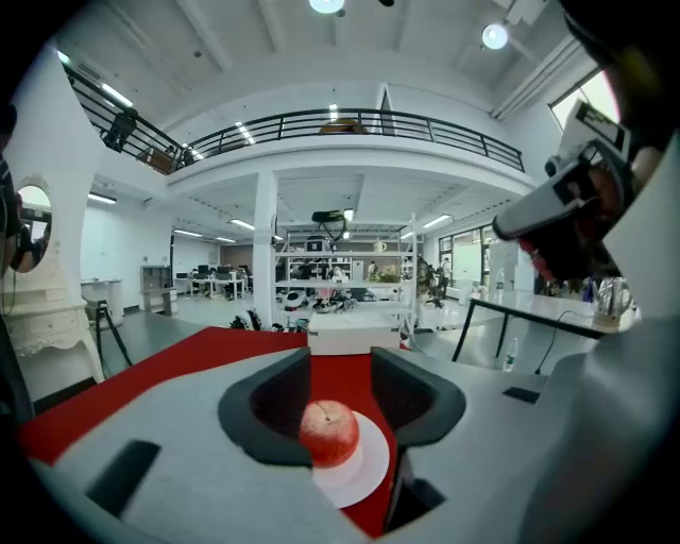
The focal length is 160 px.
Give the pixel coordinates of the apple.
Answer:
[327, 434]

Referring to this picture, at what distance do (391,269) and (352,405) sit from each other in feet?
6.571

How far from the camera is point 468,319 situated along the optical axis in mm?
1102

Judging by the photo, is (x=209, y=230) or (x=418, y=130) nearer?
(x=418, y=130)

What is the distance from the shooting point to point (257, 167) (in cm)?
200.1

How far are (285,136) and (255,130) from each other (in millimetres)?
726

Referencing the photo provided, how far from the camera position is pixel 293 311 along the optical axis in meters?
2.198

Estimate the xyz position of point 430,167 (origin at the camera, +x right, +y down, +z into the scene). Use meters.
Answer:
(1.330, -1.512, 1.936)

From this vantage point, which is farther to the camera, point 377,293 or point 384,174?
point 377,293

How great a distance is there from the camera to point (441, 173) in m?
1.958

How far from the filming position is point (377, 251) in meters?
2.203

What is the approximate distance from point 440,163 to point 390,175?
31.87 inches

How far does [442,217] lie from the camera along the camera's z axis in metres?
3.695

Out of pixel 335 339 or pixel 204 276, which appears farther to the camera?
pixel 204 276

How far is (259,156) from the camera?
1.993m

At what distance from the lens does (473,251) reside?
456.5cm

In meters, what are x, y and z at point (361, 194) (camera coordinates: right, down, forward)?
(0.431, -1.508, 3.024)

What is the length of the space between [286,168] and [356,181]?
1.400 m
